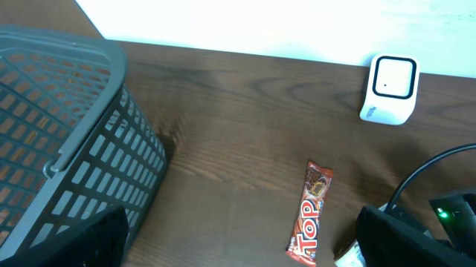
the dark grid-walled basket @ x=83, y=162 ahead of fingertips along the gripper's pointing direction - 162 millimetres.
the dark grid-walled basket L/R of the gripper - Left.
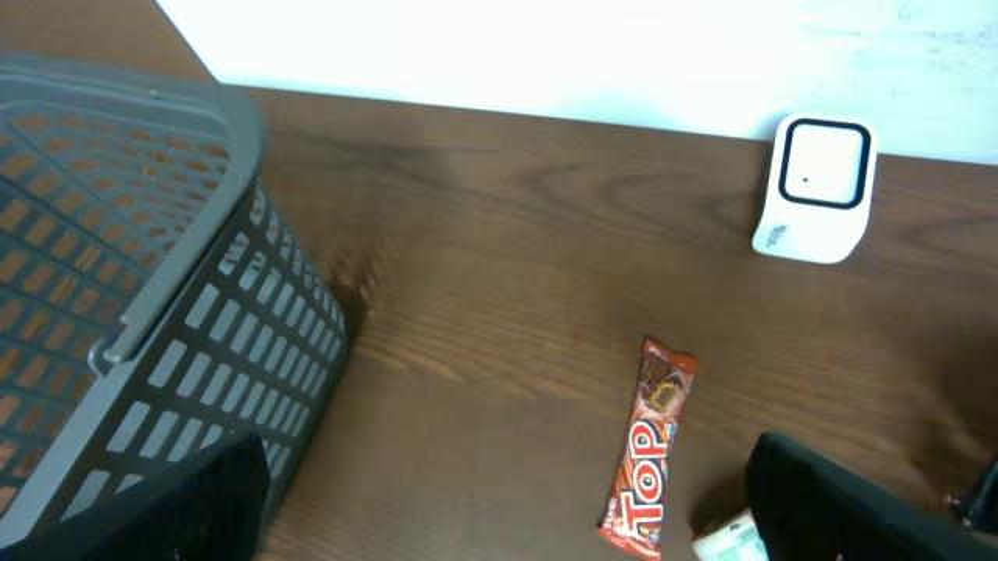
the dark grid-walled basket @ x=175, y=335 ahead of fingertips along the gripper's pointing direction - 164 millimetres.
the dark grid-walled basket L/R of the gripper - Left.
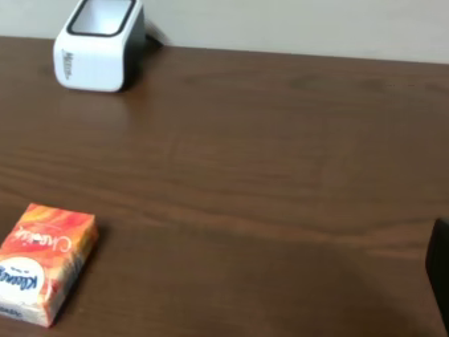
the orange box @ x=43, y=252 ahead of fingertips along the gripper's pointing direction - 137 millimetres.
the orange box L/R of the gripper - Left.
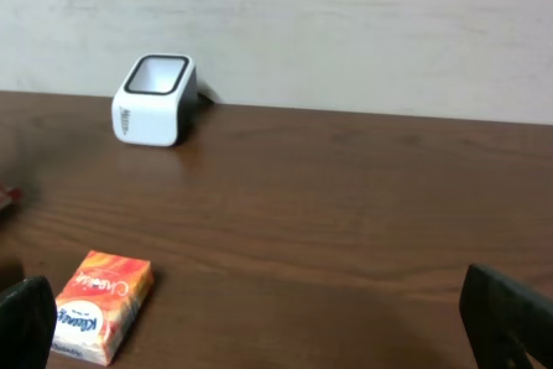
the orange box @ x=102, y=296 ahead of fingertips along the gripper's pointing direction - 137 millimetres.
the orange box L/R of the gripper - Left.
